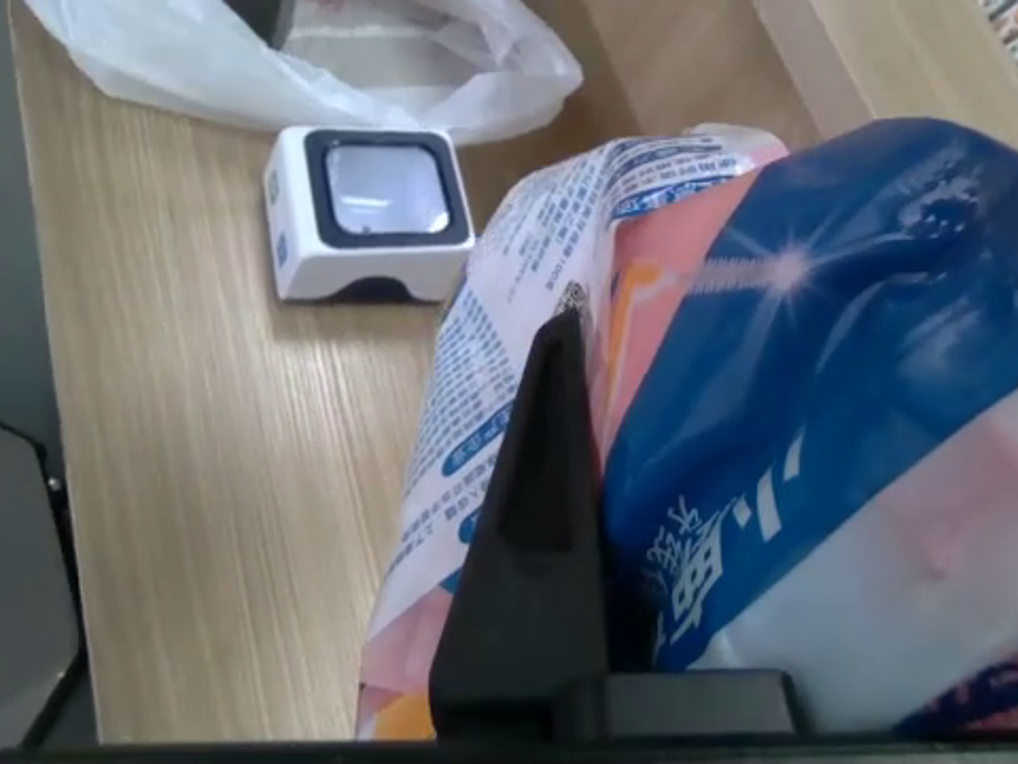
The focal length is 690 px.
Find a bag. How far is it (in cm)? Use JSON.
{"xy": [465, 41], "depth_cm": 56.7}
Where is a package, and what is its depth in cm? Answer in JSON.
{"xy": [908, 351], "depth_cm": 5.3}
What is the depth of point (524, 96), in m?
0.50
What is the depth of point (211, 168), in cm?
43.3
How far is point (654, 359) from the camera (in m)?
0.08
